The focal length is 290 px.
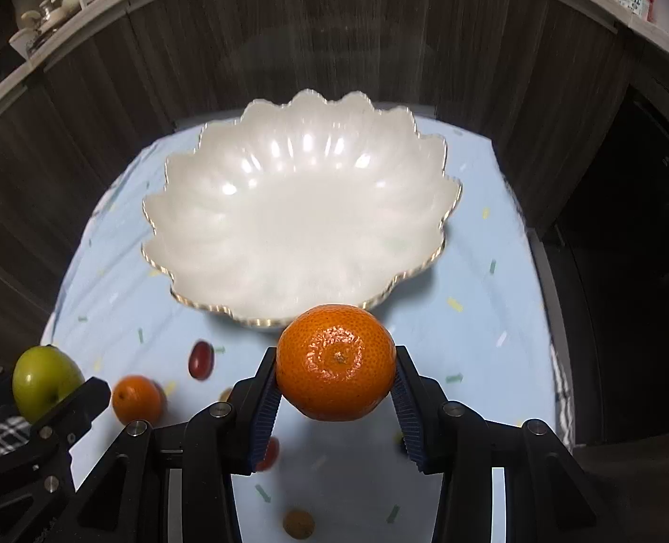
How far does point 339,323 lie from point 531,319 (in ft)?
0.677

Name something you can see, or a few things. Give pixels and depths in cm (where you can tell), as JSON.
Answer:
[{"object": "dark red grape", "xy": [200, 359], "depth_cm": 21.1}, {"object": "apple", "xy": [45, 380]}, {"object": "orange mandarin", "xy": [336, 363], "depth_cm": 9.1}, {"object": "small brown fruit", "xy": [298, 524], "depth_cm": 14.0}]

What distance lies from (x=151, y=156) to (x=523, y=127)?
2.362 feet

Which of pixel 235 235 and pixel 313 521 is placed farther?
pixel 235 235

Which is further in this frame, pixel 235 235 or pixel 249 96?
pixel 249 96

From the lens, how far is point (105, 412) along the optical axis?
191mm

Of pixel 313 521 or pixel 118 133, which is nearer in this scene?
pixel 313 521

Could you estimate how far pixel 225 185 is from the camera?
0.306 metres

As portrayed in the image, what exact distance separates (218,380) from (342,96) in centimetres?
52.7

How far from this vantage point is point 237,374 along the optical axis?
0.216m

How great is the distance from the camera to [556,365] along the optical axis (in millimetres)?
193

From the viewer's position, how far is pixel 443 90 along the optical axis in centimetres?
45.4

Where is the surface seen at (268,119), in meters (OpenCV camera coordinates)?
(-0.079, -0.183, 0.313)

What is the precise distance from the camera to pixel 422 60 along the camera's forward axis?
408mm

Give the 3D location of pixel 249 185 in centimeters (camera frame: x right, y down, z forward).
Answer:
(-9.7, -9.9, 31.5)

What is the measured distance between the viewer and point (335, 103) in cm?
30.6

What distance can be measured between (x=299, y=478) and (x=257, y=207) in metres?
0.257

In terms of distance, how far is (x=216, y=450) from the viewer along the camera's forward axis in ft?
0.195
